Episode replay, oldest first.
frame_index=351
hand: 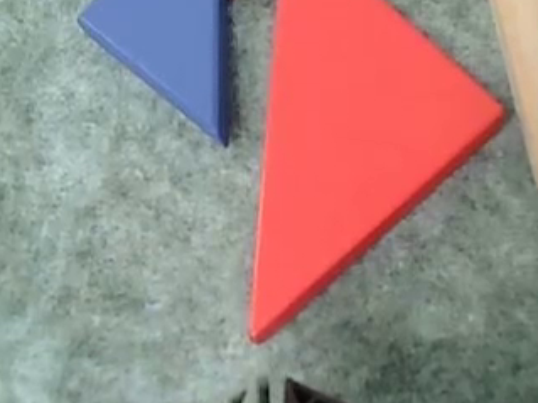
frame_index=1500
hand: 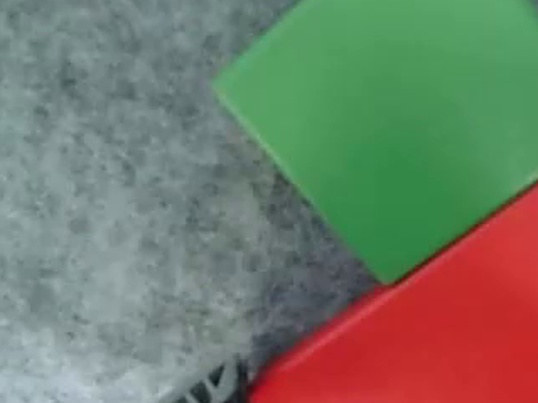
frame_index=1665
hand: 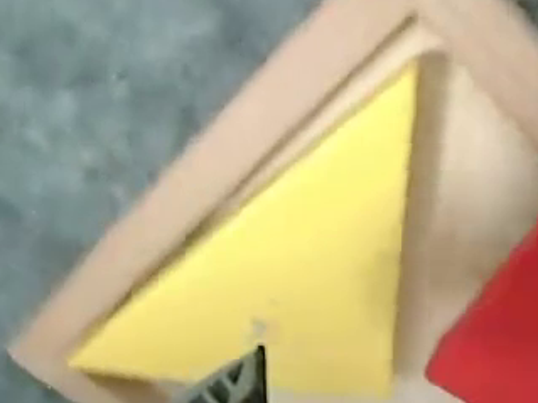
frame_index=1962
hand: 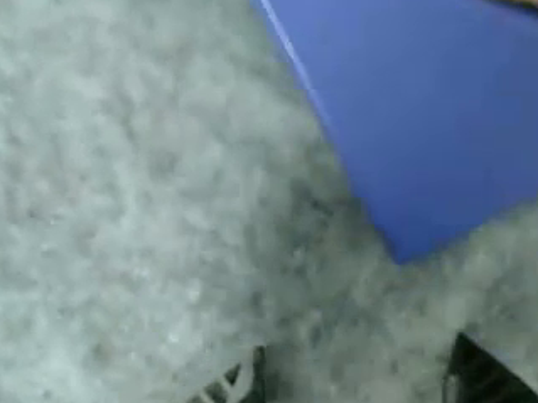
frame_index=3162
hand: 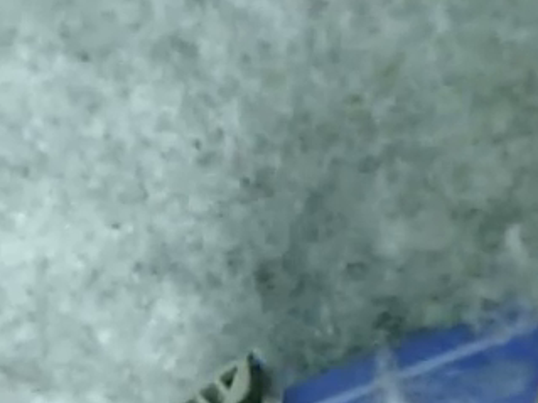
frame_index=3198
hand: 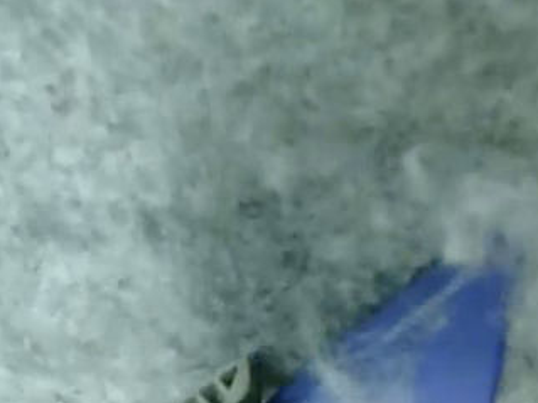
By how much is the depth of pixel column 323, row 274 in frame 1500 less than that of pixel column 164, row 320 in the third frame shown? 38 mm.
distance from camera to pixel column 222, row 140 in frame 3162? 111 mm.
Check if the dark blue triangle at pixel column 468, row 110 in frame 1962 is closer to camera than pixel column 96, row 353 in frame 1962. Yep.
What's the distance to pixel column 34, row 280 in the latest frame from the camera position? 122 mm.
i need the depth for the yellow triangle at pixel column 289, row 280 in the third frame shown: 143 mm.
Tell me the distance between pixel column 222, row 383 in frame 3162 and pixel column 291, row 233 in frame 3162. 25 mm.
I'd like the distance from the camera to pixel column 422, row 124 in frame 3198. 108 mm.
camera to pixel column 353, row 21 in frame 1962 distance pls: 93 mm.
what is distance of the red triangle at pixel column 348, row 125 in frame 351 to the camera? 156 mm.
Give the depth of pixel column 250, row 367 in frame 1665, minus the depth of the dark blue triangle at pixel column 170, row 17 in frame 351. -61 mm.
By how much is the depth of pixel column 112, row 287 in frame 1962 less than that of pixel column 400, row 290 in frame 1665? 33 mm.
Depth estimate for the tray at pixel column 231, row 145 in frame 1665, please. 138 mm.
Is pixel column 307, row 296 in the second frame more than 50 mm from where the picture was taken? Yep.
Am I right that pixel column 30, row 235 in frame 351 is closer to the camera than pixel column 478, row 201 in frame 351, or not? Nope.
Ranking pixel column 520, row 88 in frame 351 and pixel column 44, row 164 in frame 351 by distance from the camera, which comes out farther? Pixel column 44, row 164 in frame 351.
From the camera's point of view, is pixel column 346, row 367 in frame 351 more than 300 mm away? Nope.
